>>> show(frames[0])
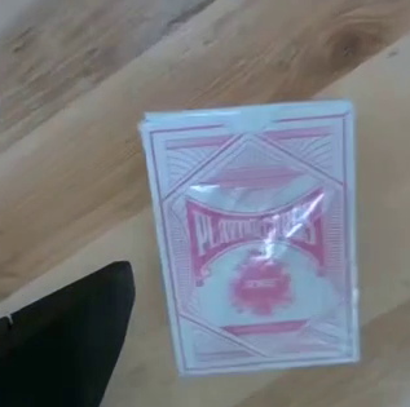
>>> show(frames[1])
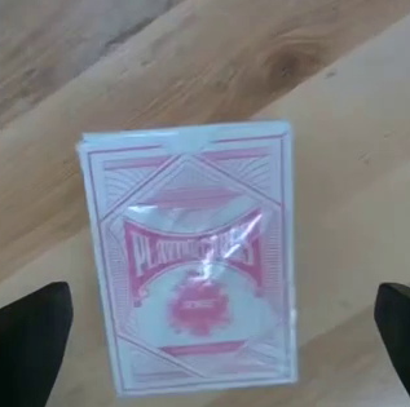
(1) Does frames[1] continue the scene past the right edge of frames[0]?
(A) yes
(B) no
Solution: (A)
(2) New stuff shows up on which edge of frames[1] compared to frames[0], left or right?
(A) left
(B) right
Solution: (B)
